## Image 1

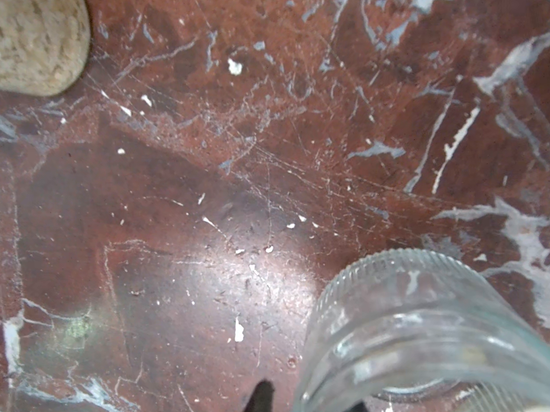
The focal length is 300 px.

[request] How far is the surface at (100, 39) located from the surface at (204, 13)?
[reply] 4.8 centimetres
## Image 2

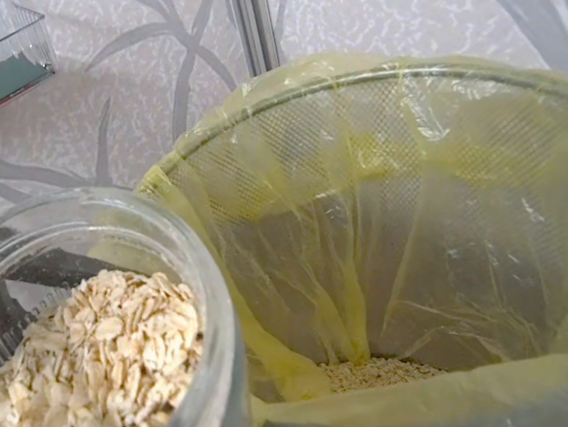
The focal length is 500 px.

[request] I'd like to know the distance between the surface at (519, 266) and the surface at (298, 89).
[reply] 17.7 centimetres
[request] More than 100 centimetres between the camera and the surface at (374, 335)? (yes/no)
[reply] no
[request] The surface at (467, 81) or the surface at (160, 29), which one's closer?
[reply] the surface at (467, 81)
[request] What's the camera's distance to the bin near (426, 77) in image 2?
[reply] 37.1 centimetres
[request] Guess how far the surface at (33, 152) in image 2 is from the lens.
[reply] 57.9 centimetres
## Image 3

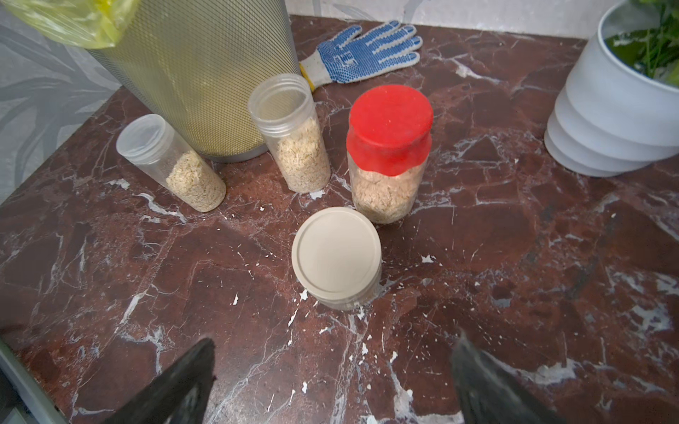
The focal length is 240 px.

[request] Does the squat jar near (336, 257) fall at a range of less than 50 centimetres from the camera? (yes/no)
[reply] yes
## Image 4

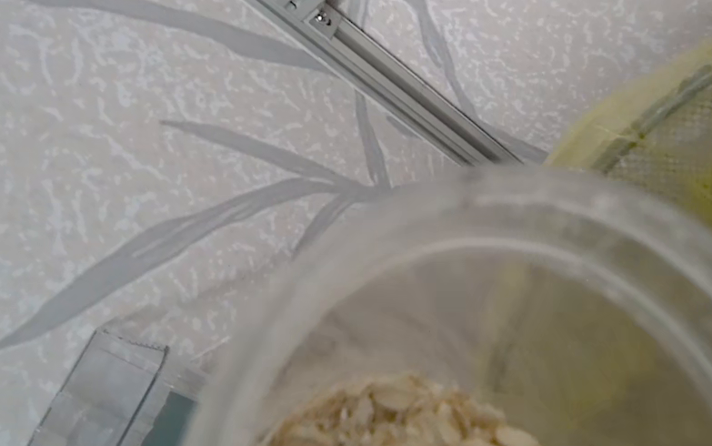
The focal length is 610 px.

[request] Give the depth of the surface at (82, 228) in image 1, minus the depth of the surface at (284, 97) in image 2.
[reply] -22.7 centimetres
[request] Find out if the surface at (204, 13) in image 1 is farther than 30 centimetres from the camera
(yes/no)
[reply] no
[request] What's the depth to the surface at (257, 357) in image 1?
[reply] 14.9 centimetres
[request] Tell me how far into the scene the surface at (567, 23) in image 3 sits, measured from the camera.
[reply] 37.7 centimetres
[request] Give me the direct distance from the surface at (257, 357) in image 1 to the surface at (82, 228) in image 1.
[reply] 10.7 centimetres
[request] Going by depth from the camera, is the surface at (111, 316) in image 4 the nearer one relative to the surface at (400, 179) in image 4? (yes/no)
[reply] yes
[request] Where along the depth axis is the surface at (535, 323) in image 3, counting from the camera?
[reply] 22.4 centimetres
